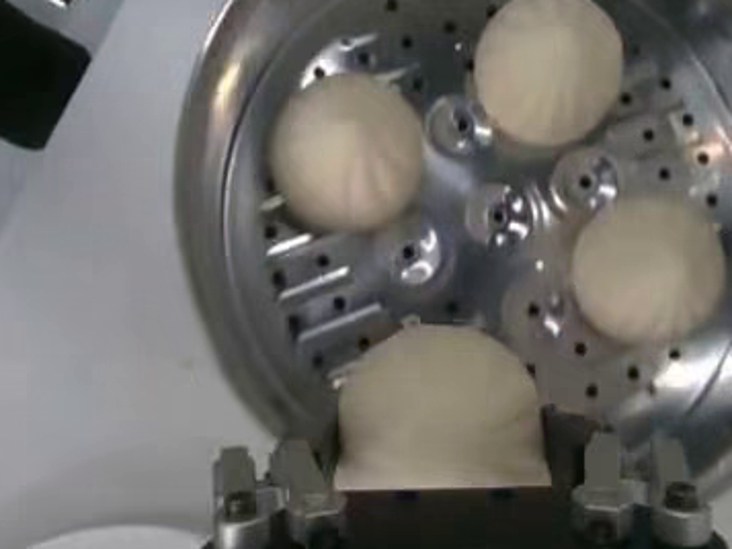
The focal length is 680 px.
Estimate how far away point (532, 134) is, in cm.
34.2
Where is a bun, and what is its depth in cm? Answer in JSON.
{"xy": [437, 408], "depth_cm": 23.0}
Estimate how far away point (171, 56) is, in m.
0.495
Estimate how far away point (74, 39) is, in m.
1.027
